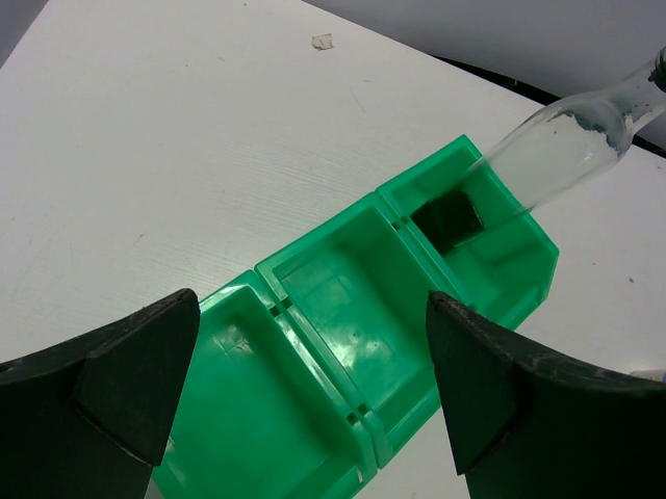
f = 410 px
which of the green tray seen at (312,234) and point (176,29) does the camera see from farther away point (176,29)
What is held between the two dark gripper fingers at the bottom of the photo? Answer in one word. Nothing
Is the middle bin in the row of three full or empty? Empty
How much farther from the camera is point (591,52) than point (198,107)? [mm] 115
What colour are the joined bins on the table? Green
